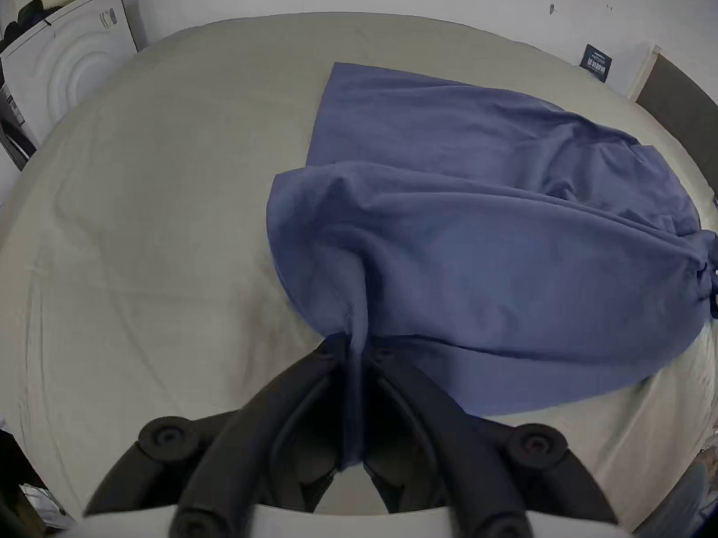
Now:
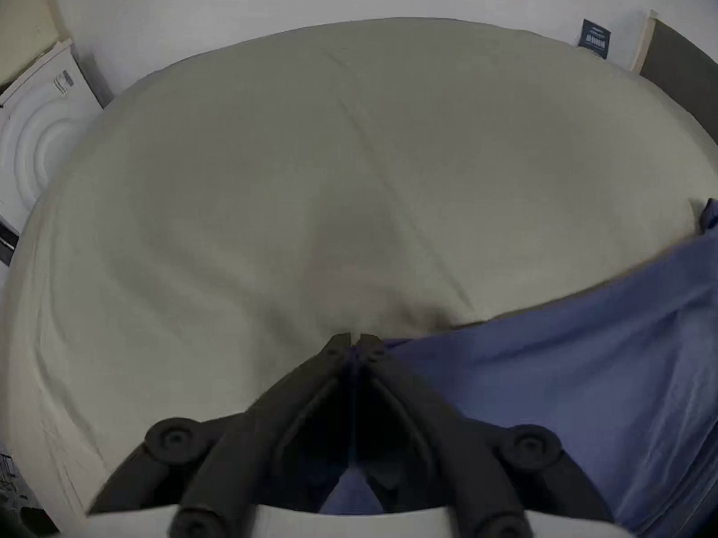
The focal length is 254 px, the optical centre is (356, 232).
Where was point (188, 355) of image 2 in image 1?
[239, 157]
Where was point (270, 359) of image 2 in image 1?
[300, 154]
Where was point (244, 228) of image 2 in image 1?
[291, 104]
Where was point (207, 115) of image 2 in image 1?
[258, 56]
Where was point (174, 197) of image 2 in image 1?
[235, 92]
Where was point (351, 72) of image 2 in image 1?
[371, 45]
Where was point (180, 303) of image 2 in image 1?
[239, 135]
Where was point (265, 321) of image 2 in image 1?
[301, 140]
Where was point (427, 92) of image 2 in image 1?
[422, 63]
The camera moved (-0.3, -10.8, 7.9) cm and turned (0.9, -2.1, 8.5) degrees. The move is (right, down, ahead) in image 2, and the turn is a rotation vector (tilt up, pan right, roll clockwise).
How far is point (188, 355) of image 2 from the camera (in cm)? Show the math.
Match in image 1: (239, 157)
Lens distortion: too large to triangulate
Depth: about 10.6 cm
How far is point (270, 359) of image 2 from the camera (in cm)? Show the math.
Match in image 1: (300, 154)
Lens distortion: too large to triangulate
Depth: about 10.5 cm
